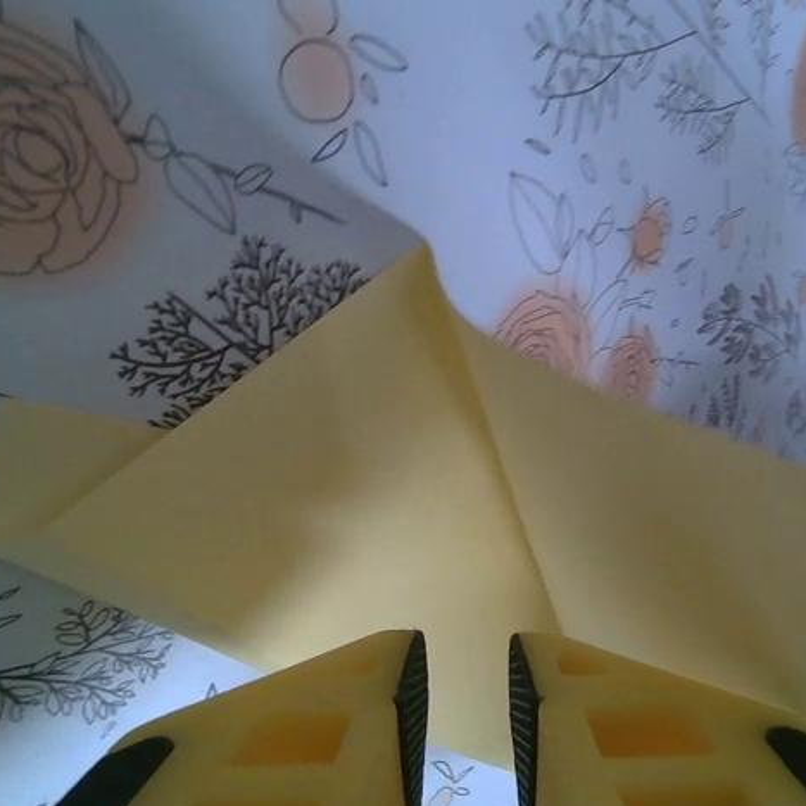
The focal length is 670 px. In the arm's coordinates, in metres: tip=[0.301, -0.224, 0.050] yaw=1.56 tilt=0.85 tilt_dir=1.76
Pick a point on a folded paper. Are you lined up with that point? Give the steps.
Folded paper: pixel (416, 501)
Going straight down, the gripper lands at: (335, 586)
Offset right in the picture ≈ 0.018 m
Offset up in the picture ≈ 0.010 m
Picture right, in the arm's axes = (cos(yaw), sin(yaw)) = (cos(1.56), sin(1.56)) = (0.011, 1.000)
Picture up, in the arm's axes = (-sin(yaw), cos(yaw)) = (-1.000, 0.011)
Move = offset right × picture right + offset up × picture up = 0.018 × (0.011, 1.000) + 0.010 × (-1.000, 0.011) = (-0.010, 0.018) m
New position = tip + move = (0.301, -0.224) + (-0.010, 0.018) = (0.291, -0.206) m
Length of the move = √((-0.010)² + 0.018²) = 0.021 m
Lined up (within 0.02 m)? 0.021 ≥ 0.02, so no
